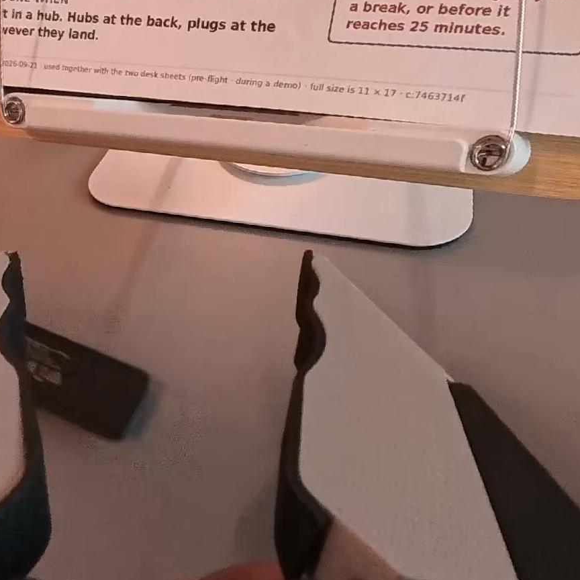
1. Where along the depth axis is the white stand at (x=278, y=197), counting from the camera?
Along the camera's viewing axis, the white stand at (x=278, y=197) is 32.8 centimetres out.
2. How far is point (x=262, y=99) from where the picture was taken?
Seen from the camera, point (x=262, y=99) lies at a depth of 21.9 centimetres.
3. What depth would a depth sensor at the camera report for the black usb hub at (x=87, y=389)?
Looking through the camera, the black usb hub at (x=87, y=389) is about 22.8 centimetres away.
